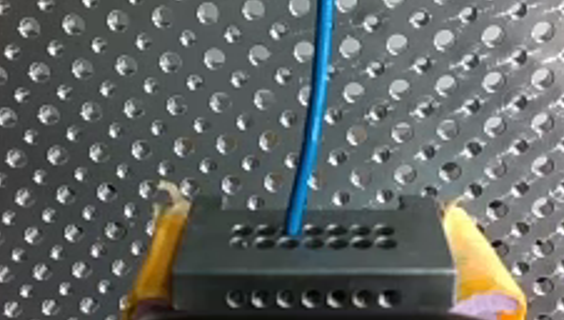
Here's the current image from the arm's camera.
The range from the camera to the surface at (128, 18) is 325 mm.
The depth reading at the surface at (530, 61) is 314 mm.
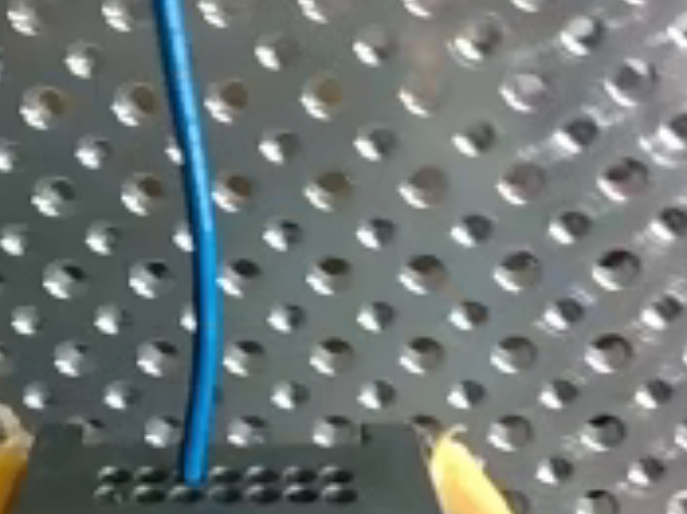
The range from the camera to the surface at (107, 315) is 270 mm.
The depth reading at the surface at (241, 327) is 267 mm.
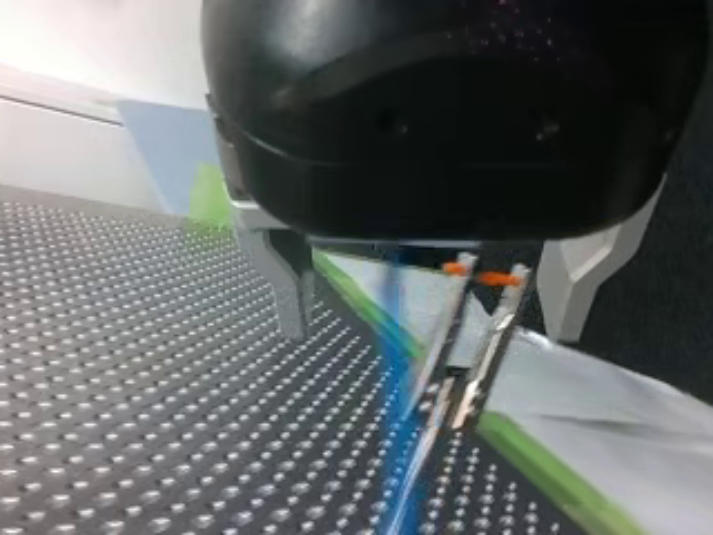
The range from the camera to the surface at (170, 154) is 1224 mm.
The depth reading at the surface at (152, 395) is 407 mm.
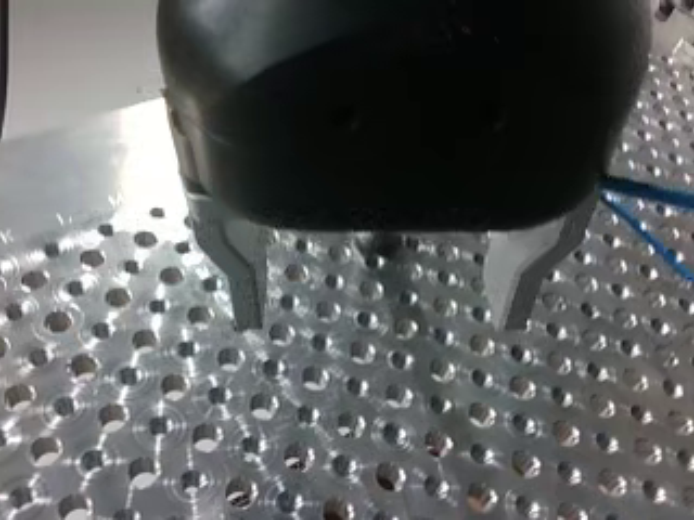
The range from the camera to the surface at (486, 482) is 203 mm.
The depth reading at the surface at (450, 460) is 206 mm.
